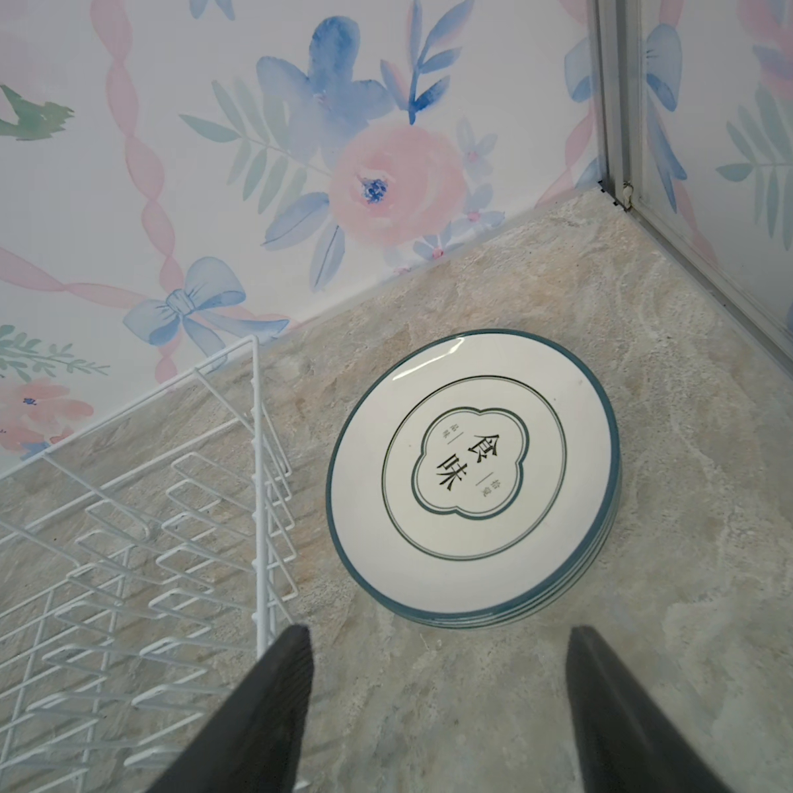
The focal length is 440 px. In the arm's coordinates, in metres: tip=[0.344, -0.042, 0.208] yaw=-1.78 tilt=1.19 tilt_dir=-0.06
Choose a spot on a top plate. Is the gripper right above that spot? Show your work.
Top plate: at (472, 473)
Going straight down, the gripper lands at: (561, 733)
Offset right in the image: about -0.030 m
Offset up in the image: about 0.134 m
Image right, in the arm's axes = (cos(yaw), sin(yaw)) = (cos(-1.78), sin(-1.78)) = (-0.208, -0.978)
Image up, in the arm's axes = (-sin(yaw), cos(yaw)) = (0.978, -0.208)
Move = offset right * image right + offset up * image up = -0.030 * (-0.208, -0.978) + 0.134 * (0.978, -0.208) = (0.137, 0.001) m
Target = tip + move = (0.344, -0.042) + (0.137, 0.001) = (0.481, -0.041) m
Distance to move = sqrt(0.137^2 + 0.001^2) = 0.137 m
Lined up (within 0.02 m)? 0.137 >= 0.02, so no
